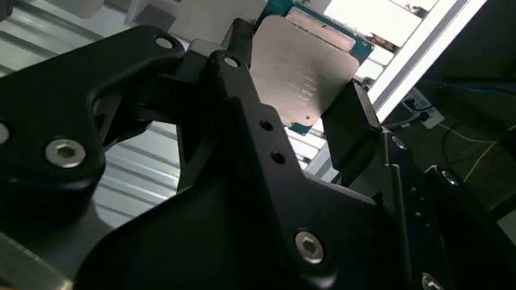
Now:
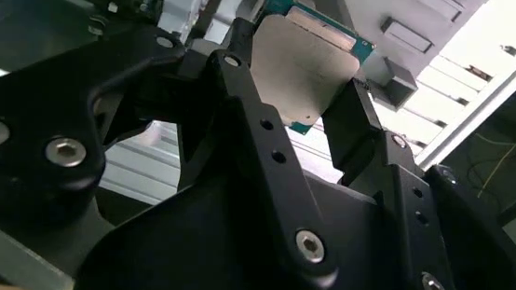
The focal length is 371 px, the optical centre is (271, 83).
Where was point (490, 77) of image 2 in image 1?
[399, 46]
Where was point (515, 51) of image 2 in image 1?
[425, 13]
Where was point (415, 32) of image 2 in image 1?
out of view
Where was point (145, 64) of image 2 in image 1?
on the gripper
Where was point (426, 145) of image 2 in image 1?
hidden
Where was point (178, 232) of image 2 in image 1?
on the gripper
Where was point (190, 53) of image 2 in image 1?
on the gripper
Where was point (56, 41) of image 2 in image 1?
out of view
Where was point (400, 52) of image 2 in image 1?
hidden
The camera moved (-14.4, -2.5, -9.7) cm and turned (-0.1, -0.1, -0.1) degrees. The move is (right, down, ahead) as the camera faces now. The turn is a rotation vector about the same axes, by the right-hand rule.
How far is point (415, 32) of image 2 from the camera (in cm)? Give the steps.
Same point in image 1: out of view, so can't triangulate
Depth by eye ≈ 39.5 cm
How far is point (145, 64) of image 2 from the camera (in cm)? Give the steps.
Same point in image 1: it moves with the camera, so can't triangulate
Depth by eye ≈ 9.6 cm
